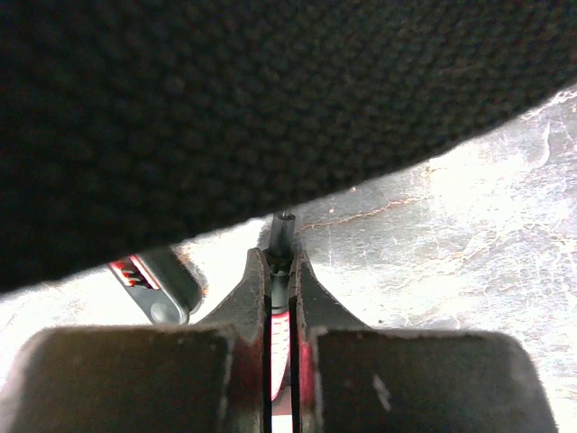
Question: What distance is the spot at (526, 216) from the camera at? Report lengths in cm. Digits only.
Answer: 12.7

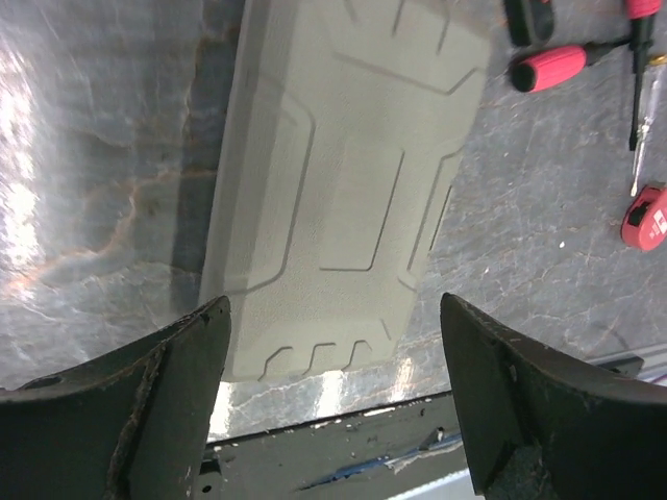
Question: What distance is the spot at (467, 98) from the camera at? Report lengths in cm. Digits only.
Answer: 20.3

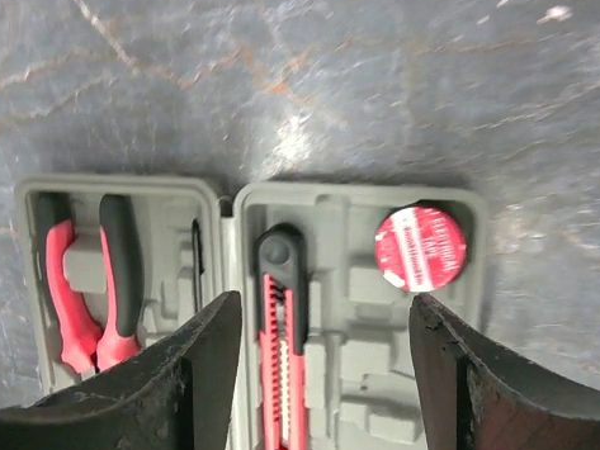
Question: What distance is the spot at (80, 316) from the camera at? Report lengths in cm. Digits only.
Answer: 29.9

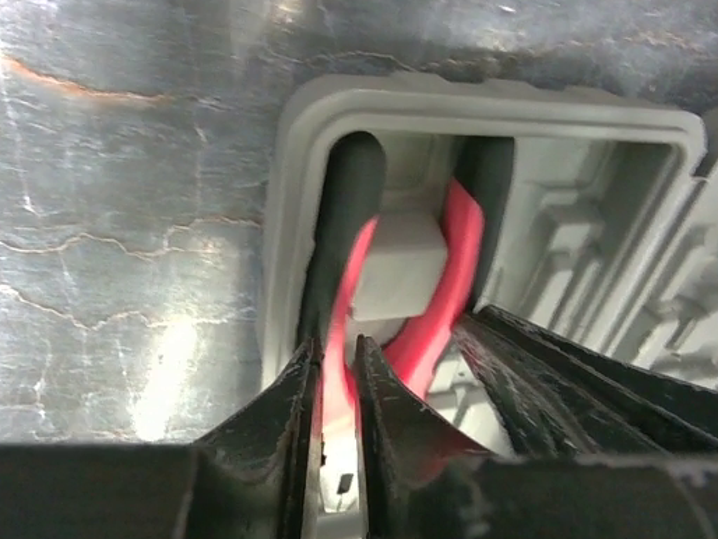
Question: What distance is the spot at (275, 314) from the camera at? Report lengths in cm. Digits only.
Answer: 14.1

